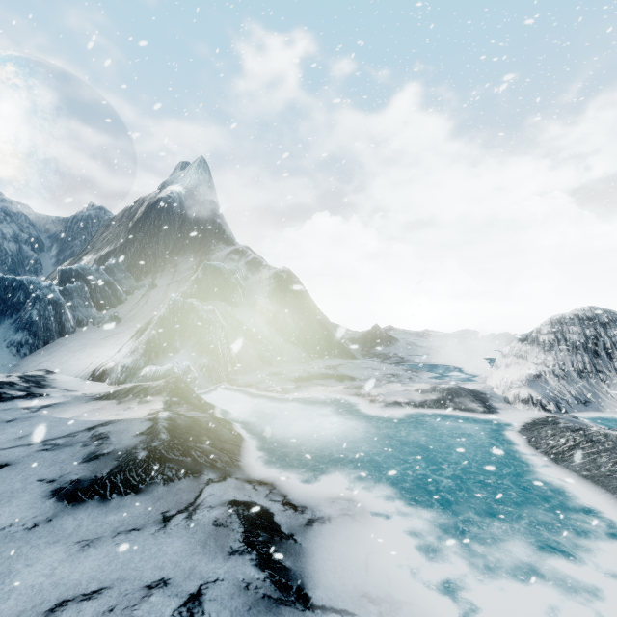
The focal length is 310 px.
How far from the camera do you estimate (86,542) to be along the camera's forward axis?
5340 mm

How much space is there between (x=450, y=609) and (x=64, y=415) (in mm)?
13789

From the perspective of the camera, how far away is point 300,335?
104 feet

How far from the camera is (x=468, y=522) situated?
6645 mm

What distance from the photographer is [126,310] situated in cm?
3189

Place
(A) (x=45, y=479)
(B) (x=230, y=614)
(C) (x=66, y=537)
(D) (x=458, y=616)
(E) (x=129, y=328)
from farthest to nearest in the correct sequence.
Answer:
(E) (x=129, y=328)
(A) (x=45, y=479)
(C) (x=66, y=537)
(D) (x=458, y=616)
(B) (x=230, y=614)

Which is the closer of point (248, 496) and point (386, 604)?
point (386, 604)

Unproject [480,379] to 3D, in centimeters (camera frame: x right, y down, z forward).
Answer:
(1264, 520, 2266)

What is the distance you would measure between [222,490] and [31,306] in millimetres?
27158

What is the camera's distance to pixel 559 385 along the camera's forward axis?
15.9 metres

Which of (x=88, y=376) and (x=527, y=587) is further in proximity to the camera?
(x=88, y=376)

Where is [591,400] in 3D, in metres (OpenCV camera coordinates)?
(13.69, 4.46, 14.93)

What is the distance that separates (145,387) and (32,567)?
10.0 meters

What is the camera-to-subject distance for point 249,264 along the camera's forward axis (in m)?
40.1

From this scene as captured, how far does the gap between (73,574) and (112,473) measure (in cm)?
273

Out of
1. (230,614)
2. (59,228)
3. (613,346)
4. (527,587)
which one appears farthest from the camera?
(59,228)

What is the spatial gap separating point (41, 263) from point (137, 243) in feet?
113

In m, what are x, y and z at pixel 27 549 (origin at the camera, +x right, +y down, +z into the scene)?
(-4.64, 3.99, 5.10)

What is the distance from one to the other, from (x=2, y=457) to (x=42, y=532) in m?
3.92

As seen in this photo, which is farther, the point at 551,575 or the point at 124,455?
the point at 124,455

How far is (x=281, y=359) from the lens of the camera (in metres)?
26.8

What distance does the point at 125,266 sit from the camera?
3909cm

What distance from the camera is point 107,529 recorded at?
570cm
